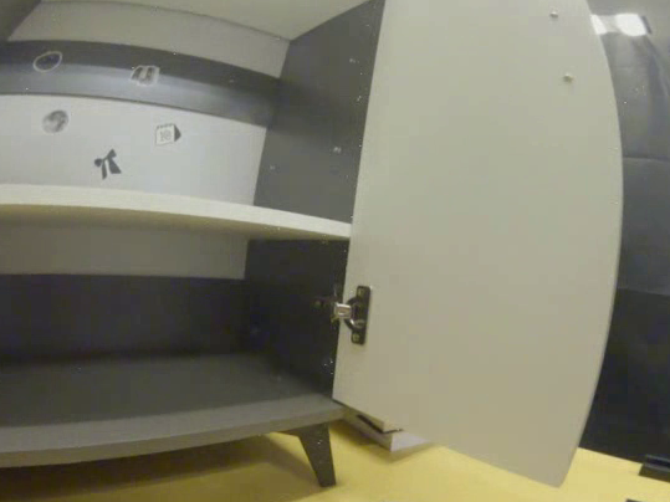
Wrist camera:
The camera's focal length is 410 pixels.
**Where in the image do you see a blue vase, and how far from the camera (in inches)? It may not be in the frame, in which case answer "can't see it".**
can't see it

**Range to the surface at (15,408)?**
10.0 inches.

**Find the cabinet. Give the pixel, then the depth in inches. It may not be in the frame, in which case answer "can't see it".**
(100,251), 18.2 inches

